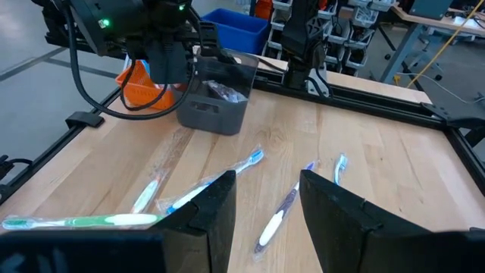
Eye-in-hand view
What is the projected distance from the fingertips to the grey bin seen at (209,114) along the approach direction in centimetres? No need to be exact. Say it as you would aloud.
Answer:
Thirty-two centimetres.
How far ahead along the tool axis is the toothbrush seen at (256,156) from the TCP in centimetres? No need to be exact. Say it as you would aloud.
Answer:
Twenty-nine centimetres.
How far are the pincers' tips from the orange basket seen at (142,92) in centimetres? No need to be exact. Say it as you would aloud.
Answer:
Forty-two centimetres.
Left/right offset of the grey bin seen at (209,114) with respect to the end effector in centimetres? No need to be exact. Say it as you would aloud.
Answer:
Seven centimetres to the left.
